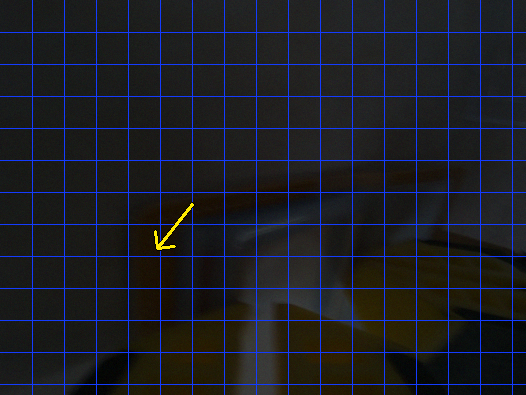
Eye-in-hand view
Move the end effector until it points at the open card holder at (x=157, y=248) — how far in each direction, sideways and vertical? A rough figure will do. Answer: Left 2 centimeters, then up 3 centimeters
